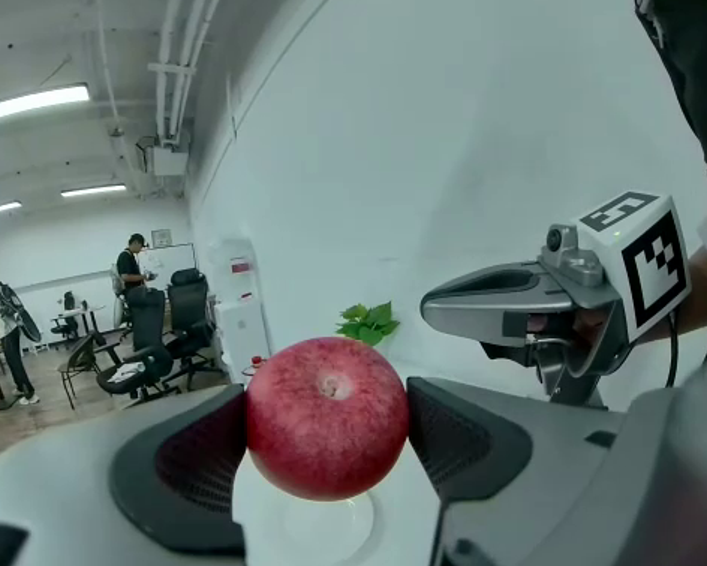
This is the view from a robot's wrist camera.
**Question:** What's the camera depth reading for the apple at [327, 417]?
a: 3.3 centimeters
b: 13.8 centimeters
c: 6.7 centimeters
d: 1.6 centimeters
**Answer:** c: 6.7 centimeters

**Question:** Give me the range from the camera to point [149, 186].
a: 327.5 centimeters
b: 204.5 centimeters
**Answer:** a: 327.5 centimeters

**Question:** Which has the lower depth value, point [351, 214] or point [291, 144]?
a: point [351, 214]
b: point [291, 144]
**Answer:** a: point [351, 214]

**Question:** Need the farther of point [232, 238] and point [358, 196] from the camera.
a: point [358, 196]
b: point [232, 238]
**Answer:** b: point [232, 238]

